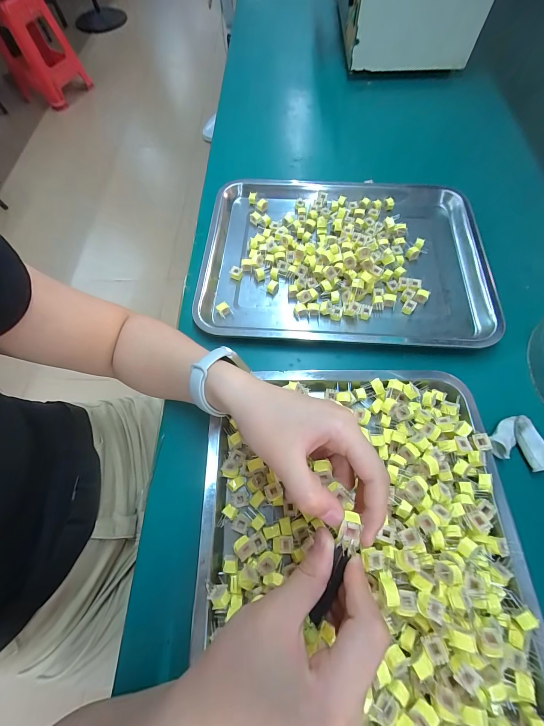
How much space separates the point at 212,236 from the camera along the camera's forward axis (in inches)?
16.94

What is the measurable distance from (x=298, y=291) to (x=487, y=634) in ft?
1.228

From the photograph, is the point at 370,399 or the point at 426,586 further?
the point at 370,399

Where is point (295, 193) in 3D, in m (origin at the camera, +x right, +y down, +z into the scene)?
(0.039, -0.274, 0.466)

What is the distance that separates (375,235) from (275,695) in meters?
0.480

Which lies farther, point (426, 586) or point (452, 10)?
point (452, 10)

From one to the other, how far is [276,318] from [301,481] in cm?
24.9

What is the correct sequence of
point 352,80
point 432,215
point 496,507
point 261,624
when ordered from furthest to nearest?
point 352,80 → point 432,215 → point 496,507 → point 261,624

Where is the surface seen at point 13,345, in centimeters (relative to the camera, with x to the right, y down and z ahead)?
(-22.2, -1.5, 24.7)

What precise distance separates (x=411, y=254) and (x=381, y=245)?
0.044 m

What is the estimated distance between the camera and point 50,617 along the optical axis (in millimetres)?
338

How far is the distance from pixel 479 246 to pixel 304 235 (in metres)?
0.245

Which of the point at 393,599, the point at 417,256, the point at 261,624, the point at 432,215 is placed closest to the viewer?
the point at 261,624

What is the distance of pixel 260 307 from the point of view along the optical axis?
40.1 cm

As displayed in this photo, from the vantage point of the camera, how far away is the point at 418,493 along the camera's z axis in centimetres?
26.9

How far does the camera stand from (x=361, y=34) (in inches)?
20.14

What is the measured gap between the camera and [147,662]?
0.817 feet

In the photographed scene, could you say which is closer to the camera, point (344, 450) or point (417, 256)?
point (344, 450)

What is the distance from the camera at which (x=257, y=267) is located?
0.409 m

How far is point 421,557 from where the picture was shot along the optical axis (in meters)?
0.248

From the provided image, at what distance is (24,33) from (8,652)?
9.380 feet

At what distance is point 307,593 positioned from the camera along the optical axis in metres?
0.172

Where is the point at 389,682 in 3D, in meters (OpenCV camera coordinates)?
(0.086, 0.235, 0.211)
